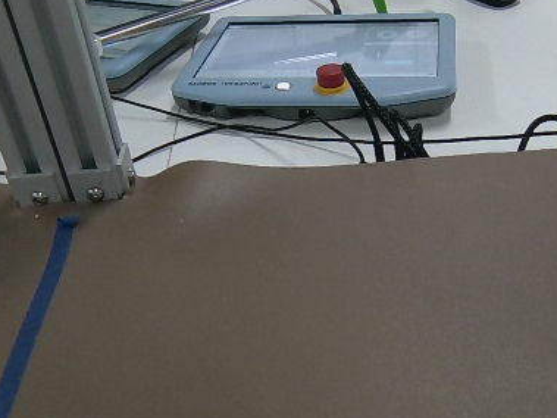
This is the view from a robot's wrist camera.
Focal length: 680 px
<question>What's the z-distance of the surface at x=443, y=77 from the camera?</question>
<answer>27.2 in.</answer>
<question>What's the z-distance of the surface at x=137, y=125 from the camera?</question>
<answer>29.0 in.</answer>
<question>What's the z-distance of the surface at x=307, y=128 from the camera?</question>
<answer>27.3 in.</answer>
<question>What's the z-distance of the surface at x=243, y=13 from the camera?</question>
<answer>37.4 in.</answer>
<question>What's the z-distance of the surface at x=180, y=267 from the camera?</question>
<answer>14.7 in.</answer>
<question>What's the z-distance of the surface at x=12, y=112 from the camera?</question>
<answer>15.5 in.</answer>
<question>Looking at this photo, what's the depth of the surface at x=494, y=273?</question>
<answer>13.6 in.</answer>
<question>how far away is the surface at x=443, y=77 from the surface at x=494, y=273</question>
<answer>15.2 in.</answer>
